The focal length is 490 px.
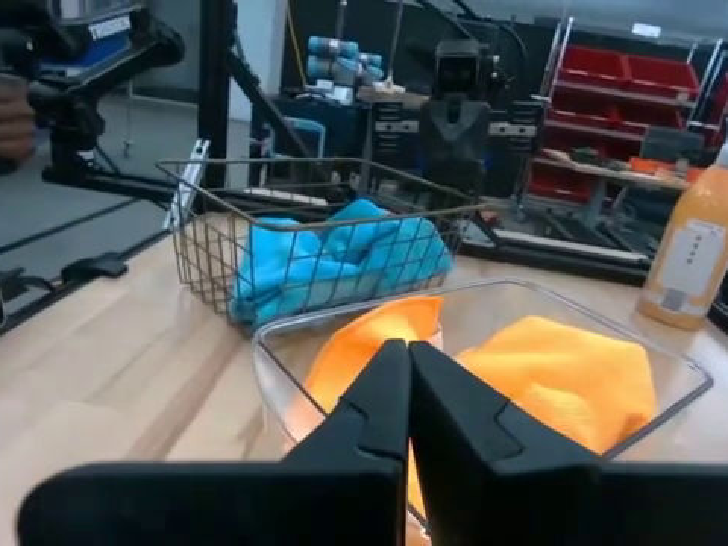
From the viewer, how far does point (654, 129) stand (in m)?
3.383

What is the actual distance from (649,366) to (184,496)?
31.8 cm

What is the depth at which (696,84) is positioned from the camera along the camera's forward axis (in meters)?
3.612

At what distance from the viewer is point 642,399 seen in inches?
10.51

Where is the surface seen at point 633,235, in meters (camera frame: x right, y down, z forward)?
(1.312, -0.181, 2.387)

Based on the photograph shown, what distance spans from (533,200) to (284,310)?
382.8 cm

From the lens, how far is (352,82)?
107.76 inches

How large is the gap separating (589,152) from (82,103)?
3.019 metres

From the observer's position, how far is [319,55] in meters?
2.696

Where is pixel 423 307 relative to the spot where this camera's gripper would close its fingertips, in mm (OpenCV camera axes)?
(28, 3, 207)

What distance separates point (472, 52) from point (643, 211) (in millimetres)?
3542

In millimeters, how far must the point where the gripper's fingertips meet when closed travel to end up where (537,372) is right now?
204

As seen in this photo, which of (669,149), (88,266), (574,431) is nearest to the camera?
(574,431)

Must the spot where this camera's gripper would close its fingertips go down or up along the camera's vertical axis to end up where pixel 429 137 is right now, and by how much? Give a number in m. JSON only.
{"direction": "up", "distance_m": 0.161}

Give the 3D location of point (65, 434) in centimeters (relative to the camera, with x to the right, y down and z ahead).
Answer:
(-18.6, 10.1, 30.3)

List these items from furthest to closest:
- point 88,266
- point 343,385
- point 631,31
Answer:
point 631,31 > point 88,266 > point 343,385

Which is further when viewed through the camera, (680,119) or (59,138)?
(680,119)

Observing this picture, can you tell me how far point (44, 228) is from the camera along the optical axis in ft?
9.363

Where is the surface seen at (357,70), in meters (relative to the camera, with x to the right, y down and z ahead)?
(-0.038, -1.121, 2.721)

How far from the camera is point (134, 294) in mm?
479

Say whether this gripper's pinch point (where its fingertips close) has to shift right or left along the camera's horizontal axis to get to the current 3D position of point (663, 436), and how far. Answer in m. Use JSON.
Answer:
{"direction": "right", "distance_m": 0.231}

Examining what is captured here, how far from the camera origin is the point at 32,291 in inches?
17.19

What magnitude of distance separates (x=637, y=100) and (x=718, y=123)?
2.260 ft

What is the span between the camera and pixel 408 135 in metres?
0.544

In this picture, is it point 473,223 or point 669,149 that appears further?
point 669,149

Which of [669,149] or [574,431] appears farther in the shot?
[669,149]

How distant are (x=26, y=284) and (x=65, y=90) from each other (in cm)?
44.3
